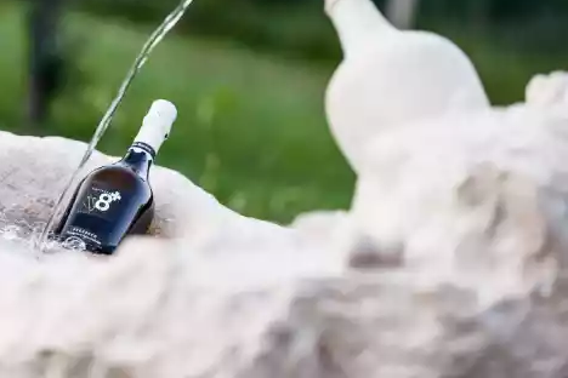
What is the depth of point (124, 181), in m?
2.156
